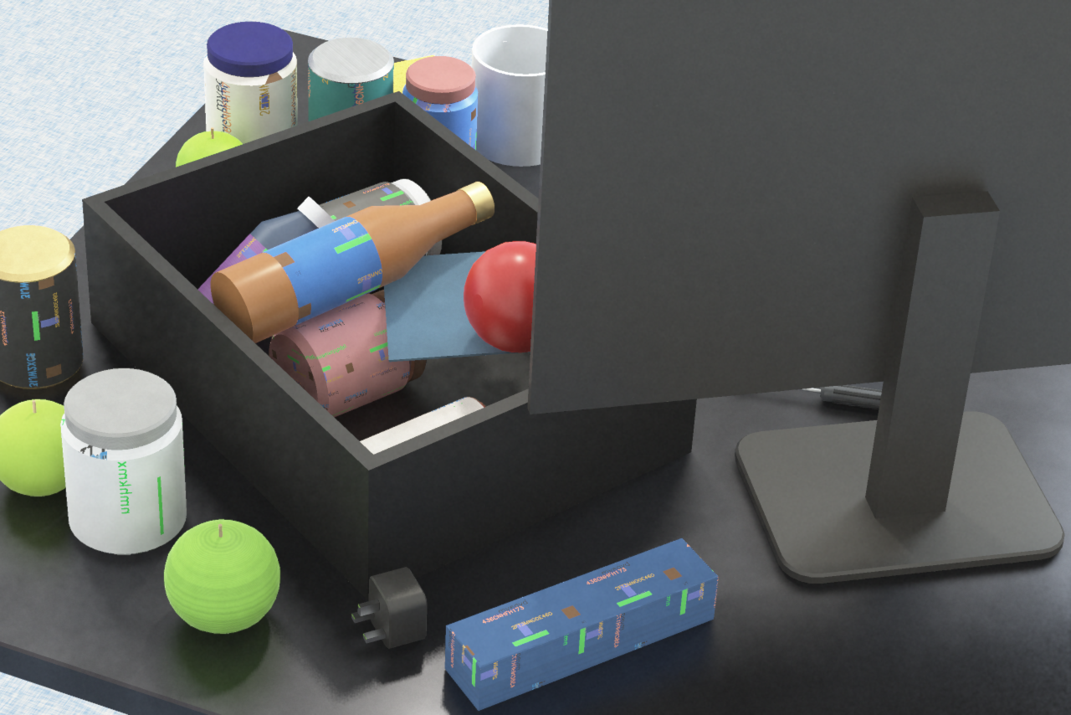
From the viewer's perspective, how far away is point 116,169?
387.7cm

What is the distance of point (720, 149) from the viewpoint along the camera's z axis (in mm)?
1730

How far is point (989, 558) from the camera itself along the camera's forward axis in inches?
74.80

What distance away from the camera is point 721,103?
5.602ft

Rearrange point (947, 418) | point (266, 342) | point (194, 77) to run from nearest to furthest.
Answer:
point (947, 418), point (266, 342), point (194, 77)

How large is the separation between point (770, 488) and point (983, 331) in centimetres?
20.4

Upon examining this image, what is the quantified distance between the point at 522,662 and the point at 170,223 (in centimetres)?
52.9

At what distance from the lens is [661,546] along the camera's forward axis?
1.844m

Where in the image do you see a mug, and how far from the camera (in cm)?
[510,93], 226.6 cm

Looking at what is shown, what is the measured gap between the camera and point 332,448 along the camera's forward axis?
1.809 m

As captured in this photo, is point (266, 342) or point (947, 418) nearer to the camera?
point (947, 418)

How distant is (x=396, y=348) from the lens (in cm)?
195.9

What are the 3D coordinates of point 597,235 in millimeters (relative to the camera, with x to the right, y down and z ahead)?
(42, -82, 1752)

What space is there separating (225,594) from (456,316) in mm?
325

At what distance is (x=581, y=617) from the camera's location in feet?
5.842

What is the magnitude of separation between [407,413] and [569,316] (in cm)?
26.8

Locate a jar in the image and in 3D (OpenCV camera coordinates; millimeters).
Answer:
[124,461], at (-288, 73, 1815)

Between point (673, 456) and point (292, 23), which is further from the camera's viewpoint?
point (292, 23)

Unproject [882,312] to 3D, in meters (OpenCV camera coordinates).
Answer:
(0.247, -0.032, 1.844)
